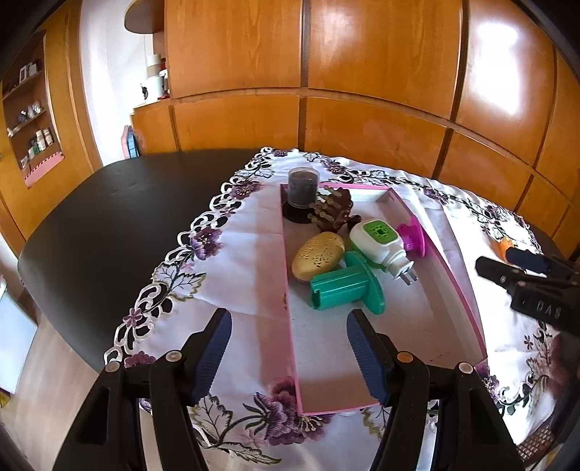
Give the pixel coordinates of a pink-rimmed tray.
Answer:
(288,325)

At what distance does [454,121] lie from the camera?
0.371m

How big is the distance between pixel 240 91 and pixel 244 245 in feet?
1.449

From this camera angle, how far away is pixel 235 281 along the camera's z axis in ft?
0.787

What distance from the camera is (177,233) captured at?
301 mm

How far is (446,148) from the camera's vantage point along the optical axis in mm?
432

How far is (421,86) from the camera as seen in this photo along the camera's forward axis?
34.2cm

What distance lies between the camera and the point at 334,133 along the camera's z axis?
0.493m

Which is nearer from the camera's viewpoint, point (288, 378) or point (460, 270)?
point (288, 378)

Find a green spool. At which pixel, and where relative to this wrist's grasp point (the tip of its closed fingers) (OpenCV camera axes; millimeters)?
(344, 290), offset (51, -2, 64)

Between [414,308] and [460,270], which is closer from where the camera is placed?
[414,308]

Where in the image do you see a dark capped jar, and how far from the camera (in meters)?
[303,188], 0.280 meters

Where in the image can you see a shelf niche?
(32, 123)

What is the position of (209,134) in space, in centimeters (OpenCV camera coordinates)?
(-22.5, -34.0, 54.6)

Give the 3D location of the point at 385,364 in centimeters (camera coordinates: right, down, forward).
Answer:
(3.6, 4.1, 7.0)

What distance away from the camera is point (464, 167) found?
1.461 ft

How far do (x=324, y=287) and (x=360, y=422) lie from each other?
0.127 metres

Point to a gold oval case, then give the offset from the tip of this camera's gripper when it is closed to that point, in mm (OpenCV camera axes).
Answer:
[318,255], offset (31, -33, 96)

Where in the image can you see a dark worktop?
(109, 217)

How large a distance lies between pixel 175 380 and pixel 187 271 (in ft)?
0.683

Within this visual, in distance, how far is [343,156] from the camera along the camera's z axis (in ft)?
1.748

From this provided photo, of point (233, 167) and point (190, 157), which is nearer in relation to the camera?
point (233, 167)

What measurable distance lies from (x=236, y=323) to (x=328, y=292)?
0.092 metres
